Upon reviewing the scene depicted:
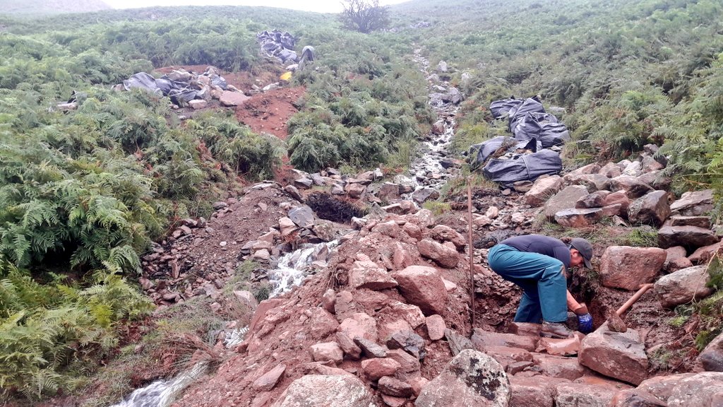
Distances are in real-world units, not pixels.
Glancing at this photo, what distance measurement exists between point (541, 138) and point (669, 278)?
5948 mm

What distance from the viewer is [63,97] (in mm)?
9266

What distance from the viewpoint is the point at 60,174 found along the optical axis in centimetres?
521

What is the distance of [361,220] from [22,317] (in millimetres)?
4383

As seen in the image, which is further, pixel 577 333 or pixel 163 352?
pixel 163 352

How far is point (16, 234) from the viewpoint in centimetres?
448

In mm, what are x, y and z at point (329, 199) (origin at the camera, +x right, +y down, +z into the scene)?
(-605, -73, 7344)

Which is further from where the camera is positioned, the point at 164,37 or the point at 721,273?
the point at 164,37

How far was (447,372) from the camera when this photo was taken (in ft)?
6.73

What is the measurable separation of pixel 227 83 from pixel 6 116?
22.8ft

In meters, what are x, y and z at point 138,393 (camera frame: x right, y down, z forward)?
(-2.06, 1.75, 3.60)

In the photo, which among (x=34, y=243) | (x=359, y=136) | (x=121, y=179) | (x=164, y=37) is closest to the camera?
(x=34, y=243)

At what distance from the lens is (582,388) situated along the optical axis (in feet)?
6.79

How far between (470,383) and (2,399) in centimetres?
395

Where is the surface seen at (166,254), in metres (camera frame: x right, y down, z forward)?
(-2.88, 0.75, 5.76)

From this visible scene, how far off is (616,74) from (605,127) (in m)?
3.70

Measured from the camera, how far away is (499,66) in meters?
14.7

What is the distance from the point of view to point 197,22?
58.1ft

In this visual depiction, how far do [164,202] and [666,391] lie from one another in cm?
665

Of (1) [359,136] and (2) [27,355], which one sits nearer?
(2) [27,355]

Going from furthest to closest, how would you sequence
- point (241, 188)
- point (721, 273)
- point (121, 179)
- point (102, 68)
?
point (102, 68) → point (241, 188) → point (121, 179) → point (721, 273)

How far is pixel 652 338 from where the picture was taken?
8.79 feet

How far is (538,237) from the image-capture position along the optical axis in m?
3.62
